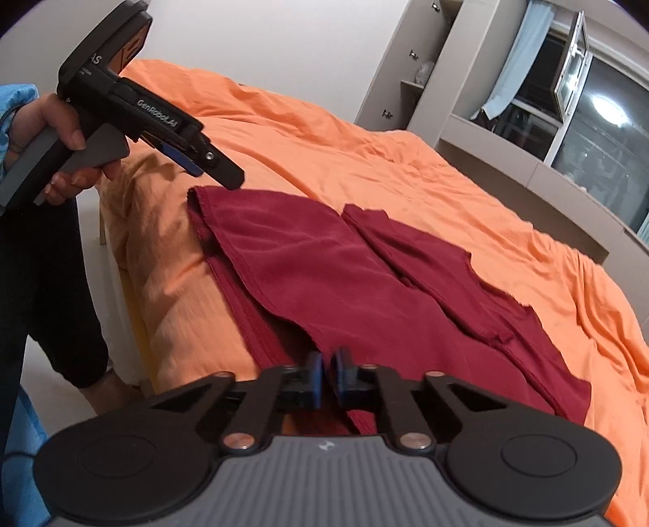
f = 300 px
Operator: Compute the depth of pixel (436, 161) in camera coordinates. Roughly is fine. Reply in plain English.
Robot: I'd estimate 1285 mm.
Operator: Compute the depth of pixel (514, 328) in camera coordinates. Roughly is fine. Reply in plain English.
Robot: I'd estimate 387 mm.
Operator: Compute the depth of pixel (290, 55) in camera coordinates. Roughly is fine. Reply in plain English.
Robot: I'd estimate 1402 mm.
